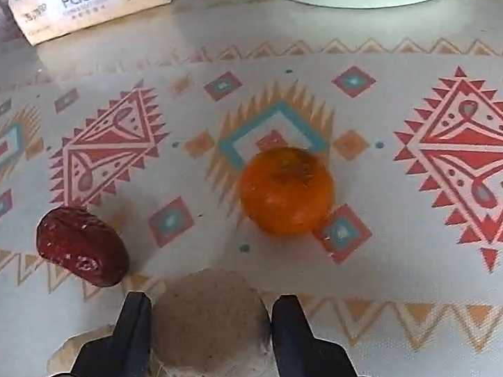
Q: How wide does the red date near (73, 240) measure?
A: 2.3 cm
